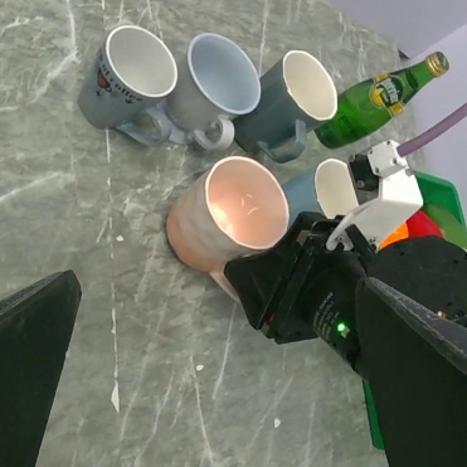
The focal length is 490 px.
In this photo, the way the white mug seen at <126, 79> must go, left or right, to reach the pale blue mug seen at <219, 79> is right.
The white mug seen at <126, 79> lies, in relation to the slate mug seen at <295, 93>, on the left side of it in the image.
